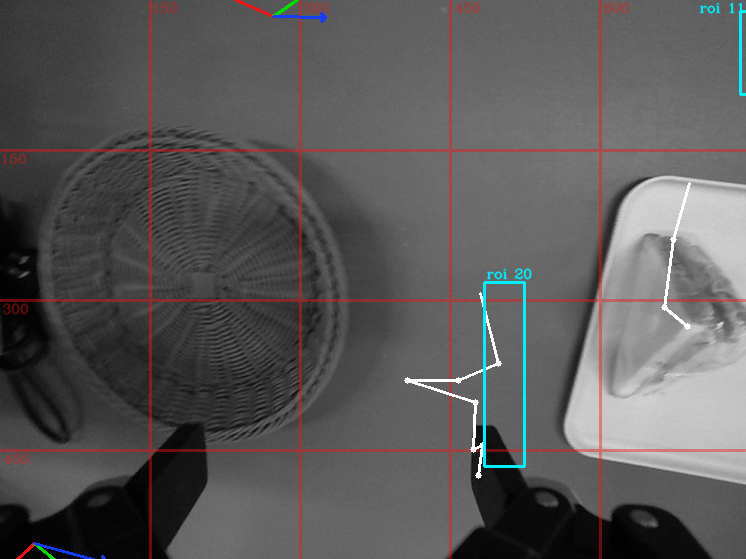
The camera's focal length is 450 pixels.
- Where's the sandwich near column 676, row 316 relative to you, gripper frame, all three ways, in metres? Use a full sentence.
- In the tool frame, the sandwich near column 676, row 316 is offset from the fingertips by 0.238 m right, 0.000 m up and 0.174 m forward.
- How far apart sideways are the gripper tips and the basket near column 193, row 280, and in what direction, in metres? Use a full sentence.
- Measured sideways from the fingers, the position of the basket near column 193, row 280 is 0.166 m left.
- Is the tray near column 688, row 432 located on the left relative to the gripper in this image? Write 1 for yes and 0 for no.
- 0
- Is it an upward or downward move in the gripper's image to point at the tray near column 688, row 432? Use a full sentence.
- To aim directly at the tray near column 688, row 432, the end effector must shift, in its own camera frame, down.
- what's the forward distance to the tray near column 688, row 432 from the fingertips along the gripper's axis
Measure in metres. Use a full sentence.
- Moving straight along its axis, the tool tip reaches the level of the tray near column 688, row 432 after 0.240 m.
